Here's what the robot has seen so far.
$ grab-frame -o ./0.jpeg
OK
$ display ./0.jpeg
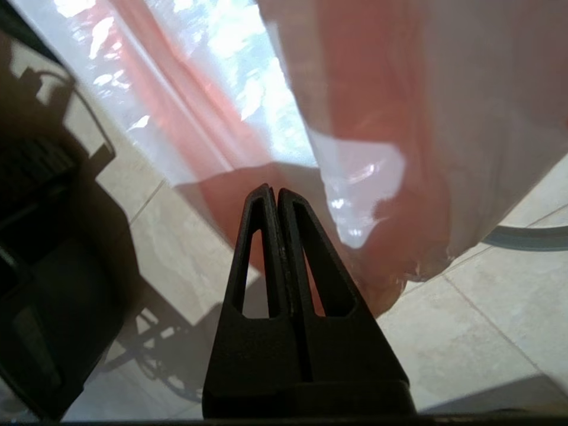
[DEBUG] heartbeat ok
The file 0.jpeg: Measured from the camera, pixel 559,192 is 14.8 inches away.
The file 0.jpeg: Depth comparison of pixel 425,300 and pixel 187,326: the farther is pixel 187,326.
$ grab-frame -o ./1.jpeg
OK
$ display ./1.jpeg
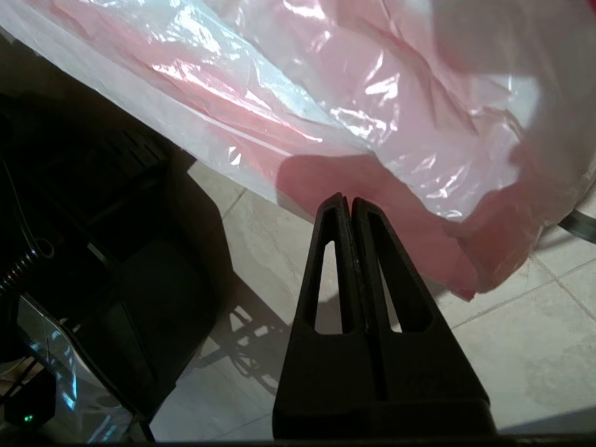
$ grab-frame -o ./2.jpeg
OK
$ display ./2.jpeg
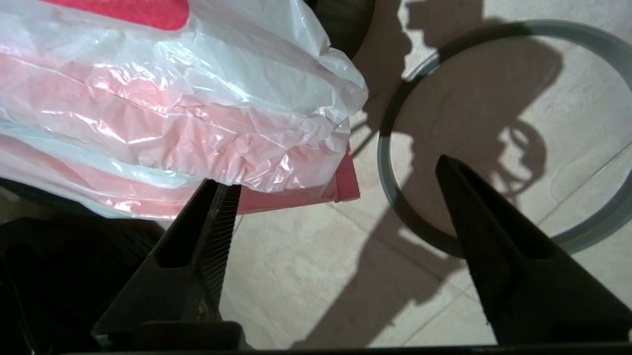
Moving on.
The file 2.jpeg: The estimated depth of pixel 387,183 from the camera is 15.3 inches.
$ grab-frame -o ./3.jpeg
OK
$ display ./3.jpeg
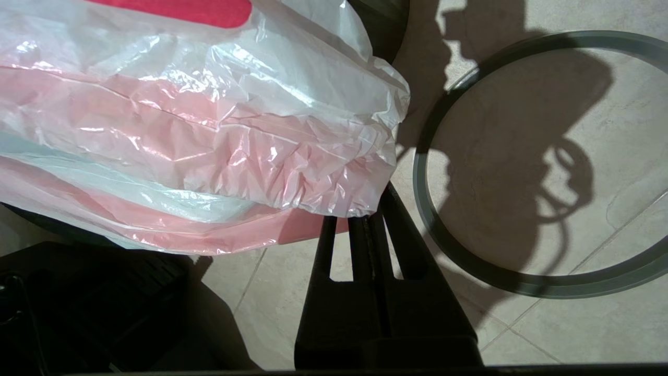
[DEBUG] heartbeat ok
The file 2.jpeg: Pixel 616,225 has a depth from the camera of 12.5 inches.
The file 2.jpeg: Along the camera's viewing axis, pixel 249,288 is 21.2 inches out.
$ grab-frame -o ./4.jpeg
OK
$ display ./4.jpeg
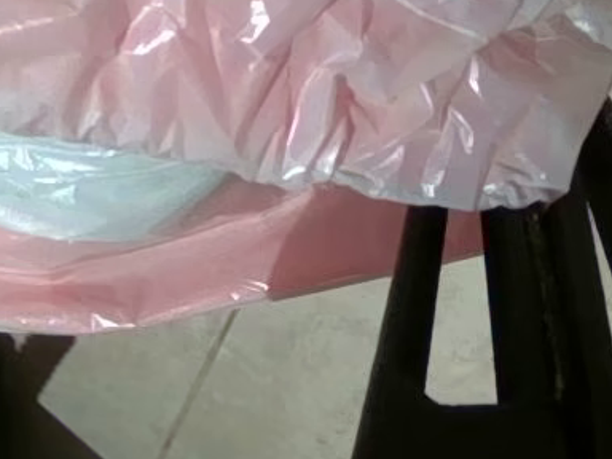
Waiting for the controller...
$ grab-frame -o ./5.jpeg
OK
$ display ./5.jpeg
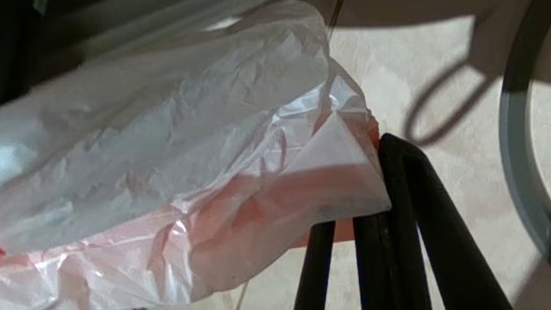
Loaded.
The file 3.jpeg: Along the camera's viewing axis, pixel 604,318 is 13.7 inches out.
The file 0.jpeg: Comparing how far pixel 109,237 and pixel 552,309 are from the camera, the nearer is pixel 552,309.
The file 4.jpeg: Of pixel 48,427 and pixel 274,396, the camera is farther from pixel 48,427.
